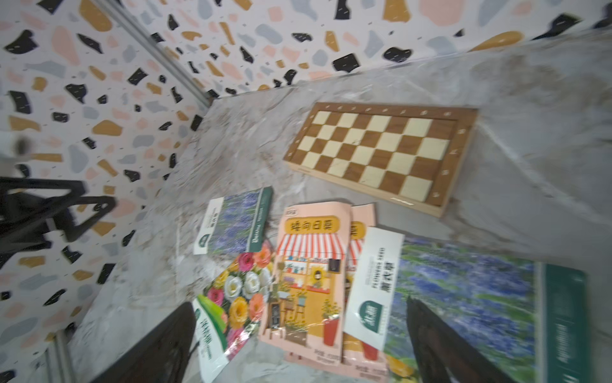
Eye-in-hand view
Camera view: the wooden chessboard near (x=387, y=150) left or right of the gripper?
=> Right.
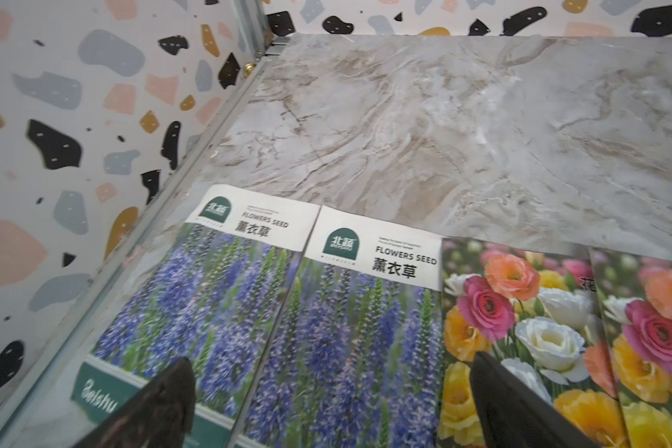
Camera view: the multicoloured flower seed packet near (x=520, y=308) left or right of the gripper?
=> Right.
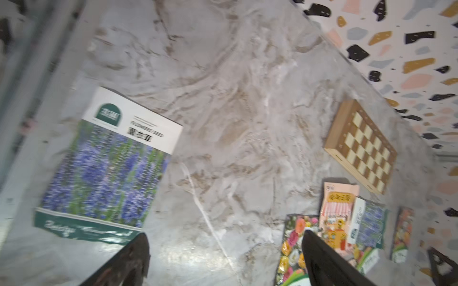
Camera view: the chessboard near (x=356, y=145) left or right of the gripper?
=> Right.
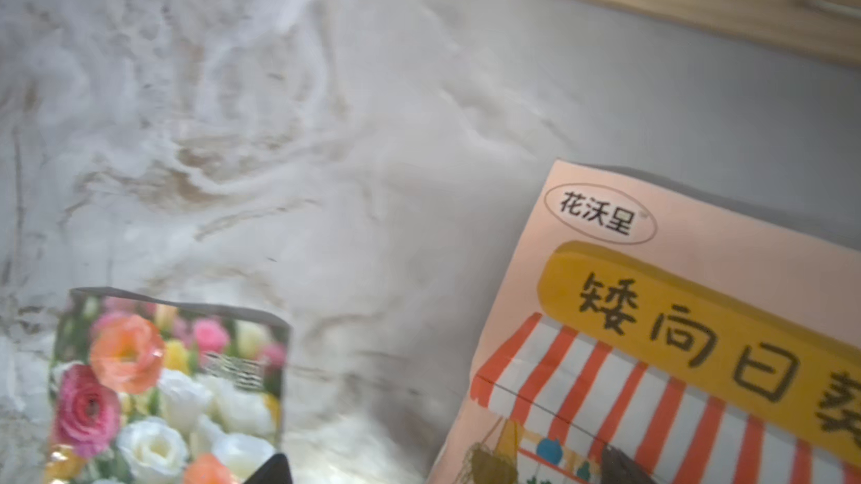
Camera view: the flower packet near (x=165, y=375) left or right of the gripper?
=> Left.
